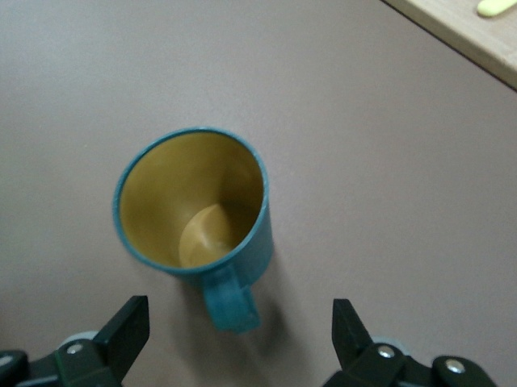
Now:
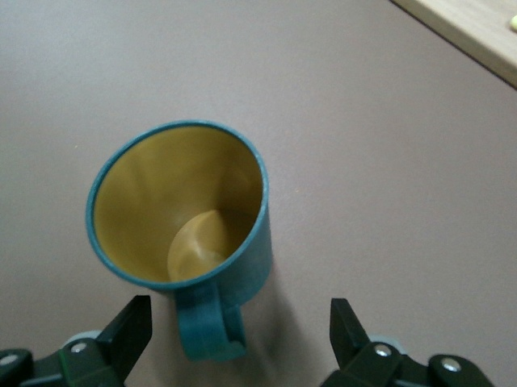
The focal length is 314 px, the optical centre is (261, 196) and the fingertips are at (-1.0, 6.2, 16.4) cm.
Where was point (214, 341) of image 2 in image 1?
[235, 313]
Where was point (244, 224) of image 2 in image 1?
[244, 215]
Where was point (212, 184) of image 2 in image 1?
[214, 181]
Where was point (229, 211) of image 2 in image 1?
[230, 205]
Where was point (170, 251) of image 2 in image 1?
[180, 242]
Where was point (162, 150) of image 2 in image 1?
[172, 154]
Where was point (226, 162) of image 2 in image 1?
[227, 162]
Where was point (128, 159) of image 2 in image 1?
[144, 163]
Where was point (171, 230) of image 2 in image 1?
[181, 223]
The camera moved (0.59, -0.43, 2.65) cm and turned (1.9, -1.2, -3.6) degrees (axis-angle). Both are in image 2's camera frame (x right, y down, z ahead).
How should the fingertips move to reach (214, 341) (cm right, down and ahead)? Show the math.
Match in image 1: (235, 313)
Lens distortion: small
Without the rotation = (235, 313) rotated by (-1.9, 1.2, 3.6) degrees = (234, 323)
Shift in x = 234 - 214 = 20 px
Pixels from centre = 234 - 261 = -27 px
Depth = (focal length * move right - pixels from centre * move ahead) / shift = (314 * 0.59 - (-27) * 2.65) / 20 = (185.26 - (-71.55)) / 20 = 256.81 / 20 = 12.8 cm
Right of the camera = (x - centre x) * depth / focal length = (214 - 261) * 12.8 / 314 = -1.9 cm
Down from the camera = (y - centre y) * depth / focal length = (341 - 196) * 12.8 / 314 = 5.9 cm
Offset = (right, down, depth) - fingertips = (-1.9, 5.9, 12.8) - (-1.0, 6.2, 16.4) = (-0.9, -0.3, -3.6) cm
Is that point where the fingertips would close? maybe
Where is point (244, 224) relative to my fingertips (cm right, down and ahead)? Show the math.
Match in image 1: (244, 215)
Lens distortion: small
Without the rotation = (244, 215) rotated by (-1.9, 1.2, 3.6) degrees = (249, 225)
Shift in x = 249 - 244 = 5 px, too small to triangulate
Estimated depth ≈ 21.7 cm
Right of the camera = (x - centre x) * depth / focal length = (244 - 261) * 21.7 / 314 = -1.2 cm
Down from the camera = (y - centre y) * depth / focal length = (224 - 196) * 21.7 / 314 = 1.9 cm
Offset = (right, down, depth) - fingertips = (-1.2, 1.9, 21.7) - (-1.0, 6.2, 16.4) = (-0.2, -4.3, 5.3) cm
Is that point where the fingertips would close? no
